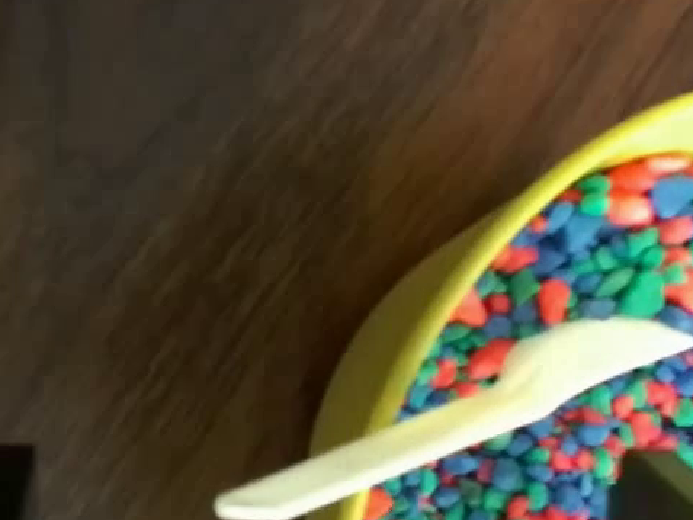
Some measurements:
Work out how far the surface at (308, 385) is from the camera's viewpoint. (Unit: inches) Tell me briefly.
Answer:
Around 9.6 in.
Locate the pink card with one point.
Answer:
I can't see the pink card here.
Work out how far the spoon near (461, 427) is from the camera's viewpoint. (Unit: inches) Answer in a sentence.
Answer:
I'd estimate 6.8 in.
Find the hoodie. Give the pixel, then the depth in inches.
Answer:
I can't spot any hoodie.
